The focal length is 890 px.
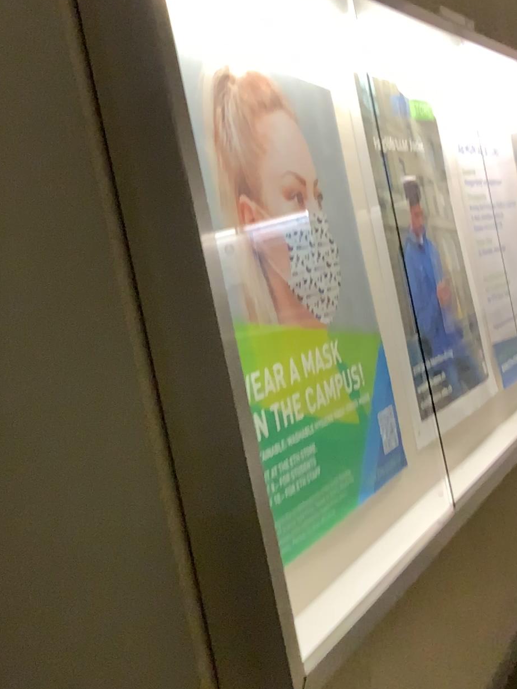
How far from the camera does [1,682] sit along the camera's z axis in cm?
113

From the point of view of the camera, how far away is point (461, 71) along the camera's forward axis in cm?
334

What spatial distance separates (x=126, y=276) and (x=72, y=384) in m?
0.33

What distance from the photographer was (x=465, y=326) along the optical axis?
312 centimetres

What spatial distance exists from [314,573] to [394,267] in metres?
1.01

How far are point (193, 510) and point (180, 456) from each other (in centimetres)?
10

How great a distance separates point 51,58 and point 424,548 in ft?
4.93

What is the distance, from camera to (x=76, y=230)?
1.37 metres

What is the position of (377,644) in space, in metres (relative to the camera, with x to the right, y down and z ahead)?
(0.29, 0.74, 2.24)

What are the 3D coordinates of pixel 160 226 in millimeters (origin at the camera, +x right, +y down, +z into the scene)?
(-172, -208, 1546)

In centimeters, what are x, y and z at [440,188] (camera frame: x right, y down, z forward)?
(63, -54, 309)

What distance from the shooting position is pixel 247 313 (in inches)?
73.9

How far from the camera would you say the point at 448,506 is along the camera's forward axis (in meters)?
2.57

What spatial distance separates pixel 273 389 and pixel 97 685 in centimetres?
79

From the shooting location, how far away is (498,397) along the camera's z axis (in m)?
3.37

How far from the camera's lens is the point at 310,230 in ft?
7.15

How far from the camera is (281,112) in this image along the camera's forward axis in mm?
2134

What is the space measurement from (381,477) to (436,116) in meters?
1.39
